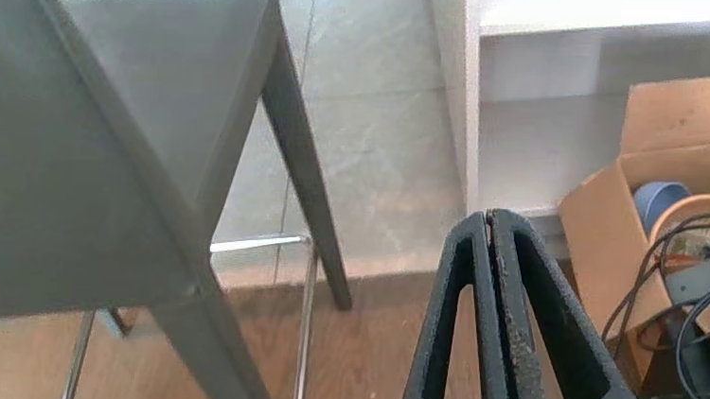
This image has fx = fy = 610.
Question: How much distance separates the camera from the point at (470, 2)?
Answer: around 76.4 cm

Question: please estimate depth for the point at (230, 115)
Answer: around 52.4 cm

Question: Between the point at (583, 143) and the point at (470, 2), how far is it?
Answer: around 48.0 cm

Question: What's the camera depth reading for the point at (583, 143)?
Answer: around 112.2 cm

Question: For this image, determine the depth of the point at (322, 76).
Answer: around 165.2 cm

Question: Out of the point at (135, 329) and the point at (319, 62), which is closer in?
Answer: the point at (135, 329)

